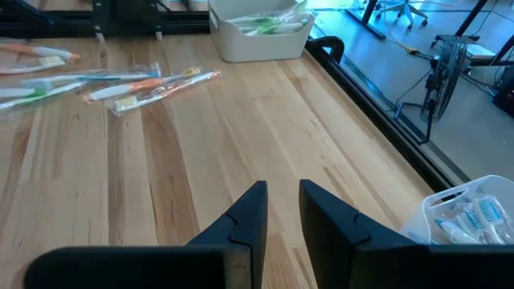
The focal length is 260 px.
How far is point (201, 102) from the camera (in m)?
0.418
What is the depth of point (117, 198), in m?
0.287
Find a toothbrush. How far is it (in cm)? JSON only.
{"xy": [120, 89], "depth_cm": 40.3}
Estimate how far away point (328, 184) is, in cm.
34.5
